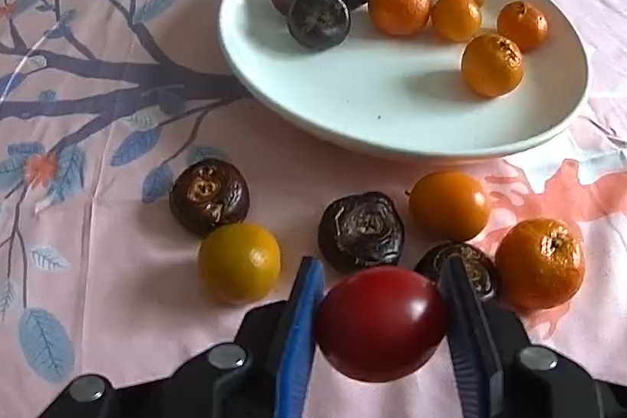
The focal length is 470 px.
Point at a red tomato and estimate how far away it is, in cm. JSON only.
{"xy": [380, 333], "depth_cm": 10.2}
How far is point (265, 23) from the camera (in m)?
0.317
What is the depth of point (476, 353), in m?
0.087
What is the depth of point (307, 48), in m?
0.306
